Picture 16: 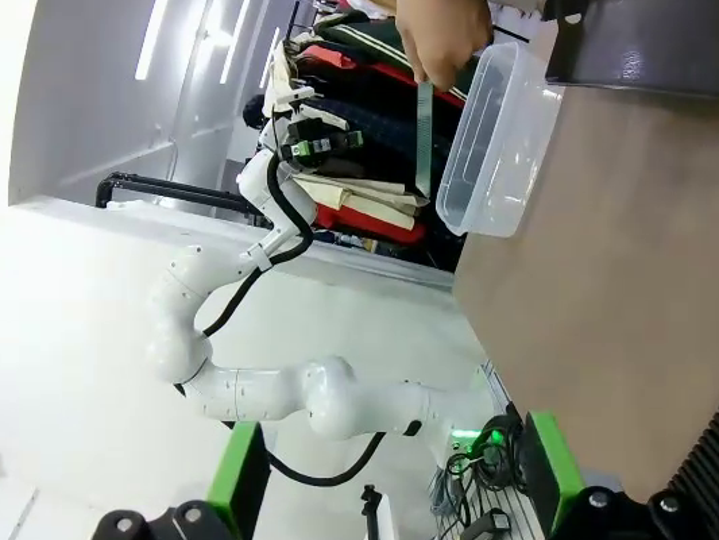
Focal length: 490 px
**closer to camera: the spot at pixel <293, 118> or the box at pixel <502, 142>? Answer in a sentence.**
Comparing how far the spot at pixel <293, 118> and the box at pixel <502, 142> are from the camera, the nearer is the box at pixel <502, 142>.

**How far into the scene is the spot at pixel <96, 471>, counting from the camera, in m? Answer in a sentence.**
Along the camera's viewing axis, the spot at pixel <96, 471> is 2.33 m out.

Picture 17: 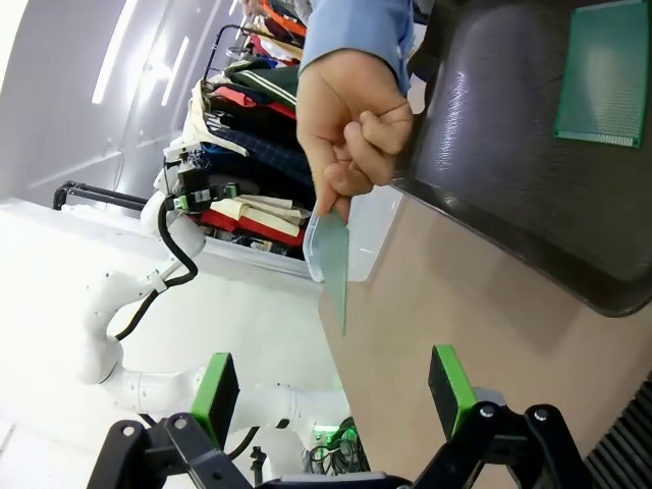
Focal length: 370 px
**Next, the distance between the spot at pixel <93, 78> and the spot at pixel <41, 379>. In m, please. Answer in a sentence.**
A straight line from the spot at pixel <93, 78> to the spot at pixel <41, 379> would be 2.31 m long.

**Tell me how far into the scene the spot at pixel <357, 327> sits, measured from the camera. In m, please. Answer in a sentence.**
The distance from the camera to the spot at pixel <357, 327> comes out to 0.70 m.

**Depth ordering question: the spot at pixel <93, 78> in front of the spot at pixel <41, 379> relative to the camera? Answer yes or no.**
no

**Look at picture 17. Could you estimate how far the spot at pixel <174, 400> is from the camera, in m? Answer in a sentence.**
The camera depth at the spot at pixel <174, 400> is 0.78 m.

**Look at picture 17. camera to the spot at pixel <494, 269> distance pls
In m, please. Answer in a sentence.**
The image puts the spot at pixel <494, 269> at a depth of 0.38 m.

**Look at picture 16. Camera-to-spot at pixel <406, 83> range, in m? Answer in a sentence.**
As far as I can tell, the spot at pixel <406, 83> is 1.83 m from the camera.

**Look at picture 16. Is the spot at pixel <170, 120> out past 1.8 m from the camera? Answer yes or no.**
yes

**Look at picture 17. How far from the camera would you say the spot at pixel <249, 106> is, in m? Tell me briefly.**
The spot at pixel <249, 106> sits 1.63 m from the camera.

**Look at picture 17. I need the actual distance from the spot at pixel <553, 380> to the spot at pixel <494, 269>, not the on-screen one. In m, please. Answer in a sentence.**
The real-world distance between the spot at pixel <553, 380> and the spot at pixel <494, 269> is approximately 0.15 m.

